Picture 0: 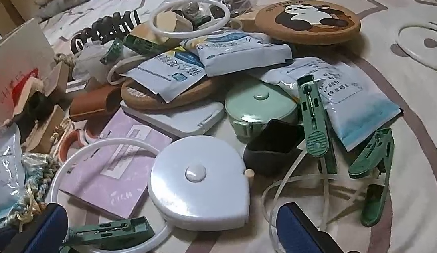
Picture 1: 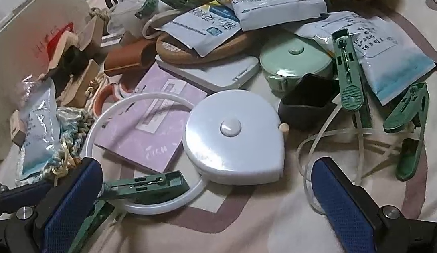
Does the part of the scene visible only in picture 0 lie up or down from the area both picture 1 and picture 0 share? up
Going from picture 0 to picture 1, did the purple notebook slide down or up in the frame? up
